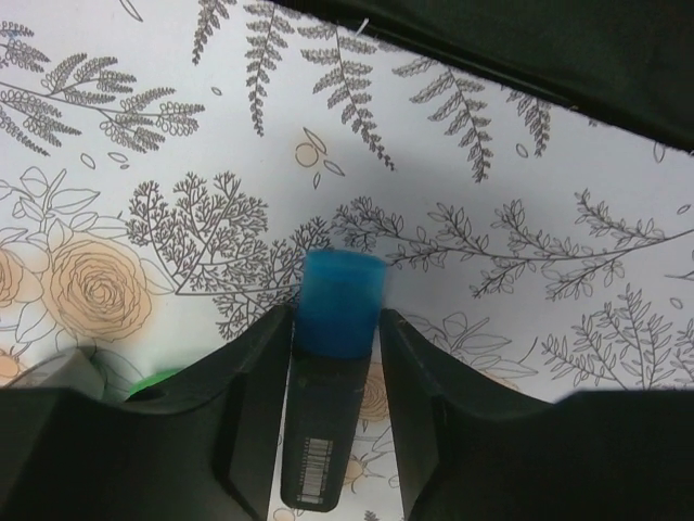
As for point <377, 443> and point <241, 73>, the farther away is point <377, 443>.
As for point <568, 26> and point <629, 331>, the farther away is point <629, 331>.
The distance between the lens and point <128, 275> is 5.9 inches.
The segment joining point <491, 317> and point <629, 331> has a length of 2.0 inches.
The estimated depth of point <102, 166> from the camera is 5.4 inches.
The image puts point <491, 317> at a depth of 5.9 inches.
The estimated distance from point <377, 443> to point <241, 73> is 5.6 inches.
